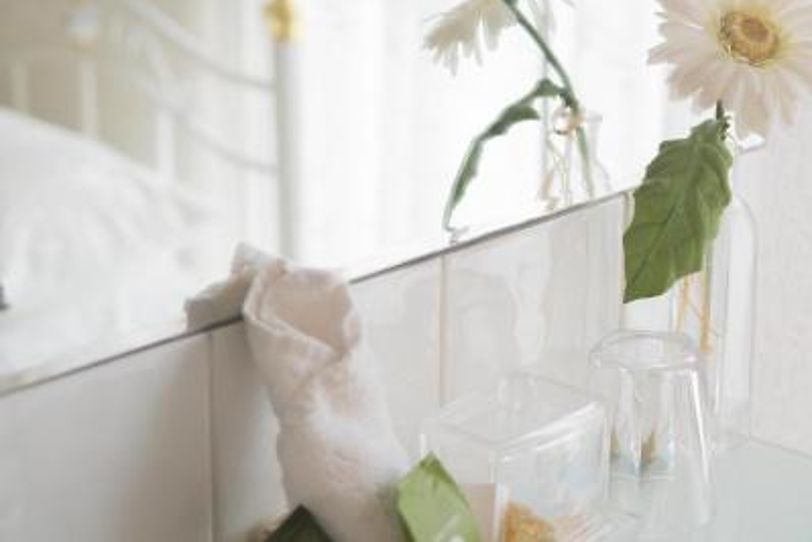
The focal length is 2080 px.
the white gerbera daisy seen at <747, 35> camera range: 102.1cm
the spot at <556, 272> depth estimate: 110.4cm
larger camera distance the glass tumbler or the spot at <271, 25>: The glass tumbler
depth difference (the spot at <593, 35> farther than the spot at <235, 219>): 25.3cm
